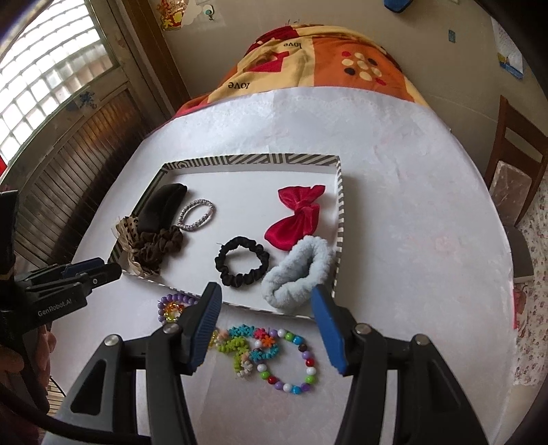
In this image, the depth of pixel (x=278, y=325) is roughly 208 mm.
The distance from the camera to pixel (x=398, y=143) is 296 mm.
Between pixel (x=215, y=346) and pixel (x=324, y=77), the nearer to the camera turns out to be pixel (x=215, y=346).
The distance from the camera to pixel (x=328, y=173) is 304 mm.
